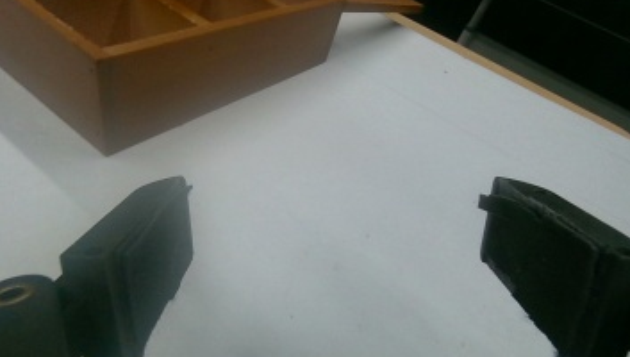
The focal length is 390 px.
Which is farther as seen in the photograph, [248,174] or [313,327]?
[248,174]

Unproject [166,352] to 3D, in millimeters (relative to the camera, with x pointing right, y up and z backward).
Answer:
(-50, -58, -127)

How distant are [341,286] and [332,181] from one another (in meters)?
0.065

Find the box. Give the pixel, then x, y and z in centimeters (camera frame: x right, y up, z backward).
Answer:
(161, 58), at (-6.9, 5.4, -17.2)

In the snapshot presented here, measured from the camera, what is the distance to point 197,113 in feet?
0.710

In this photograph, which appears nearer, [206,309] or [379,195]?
[206,309]

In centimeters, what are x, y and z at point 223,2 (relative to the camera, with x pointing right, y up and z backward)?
(-6.0, 11.5, -25.5)

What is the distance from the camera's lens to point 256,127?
228 mm

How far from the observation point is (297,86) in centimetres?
27.6

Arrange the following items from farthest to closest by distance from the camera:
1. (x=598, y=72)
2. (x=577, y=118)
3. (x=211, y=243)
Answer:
1. (x=598, y=72)
2. (x=577, y=118)
3. (x=211, y=243)

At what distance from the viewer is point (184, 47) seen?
0.180 meters

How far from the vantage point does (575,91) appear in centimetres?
147.5

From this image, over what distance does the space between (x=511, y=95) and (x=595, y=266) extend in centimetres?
35.1

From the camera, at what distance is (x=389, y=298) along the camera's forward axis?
0.168 metres

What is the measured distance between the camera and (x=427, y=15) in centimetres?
158.3

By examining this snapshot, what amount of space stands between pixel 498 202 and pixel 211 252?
112mm

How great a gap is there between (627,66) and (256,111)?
1617 mm

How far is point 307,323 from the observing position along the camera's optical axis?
0.489 feet
